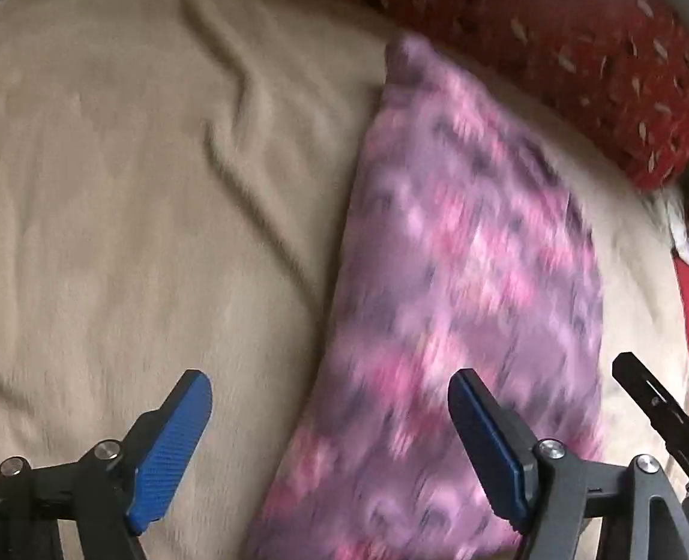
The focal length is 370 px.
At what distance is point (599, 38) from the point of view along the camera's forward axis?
0.291 meters

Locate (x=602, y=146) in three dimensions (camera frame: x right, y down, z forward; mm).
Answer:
(384, -197, 425)

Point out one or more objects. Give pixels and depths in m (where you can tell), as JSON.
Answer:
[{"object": "folded garment", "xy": [468, 315]}, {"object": "blanket", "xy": [78, 243]}, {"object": "bolster", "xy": [528, 15], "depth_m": 0.299}]

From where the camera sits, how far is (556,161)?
1.208ft

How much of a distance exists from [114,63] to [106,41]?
0.132 feet

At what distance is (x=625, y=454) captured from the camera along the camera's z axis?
0.242 metres

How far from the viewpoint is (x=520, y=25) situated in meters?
0.313

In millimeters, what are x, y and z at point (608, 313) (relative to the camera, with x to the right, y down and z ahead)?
(259, 33, 295)

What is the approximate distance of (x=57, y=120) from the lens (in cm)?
18.1

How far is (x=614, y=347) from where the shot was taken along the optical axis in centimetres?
28.1

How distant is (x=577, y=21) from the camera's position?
284mm

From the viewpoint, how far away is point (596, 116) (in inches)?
15.28

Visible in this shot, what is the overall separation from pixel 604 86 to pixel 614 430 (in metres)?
0.410
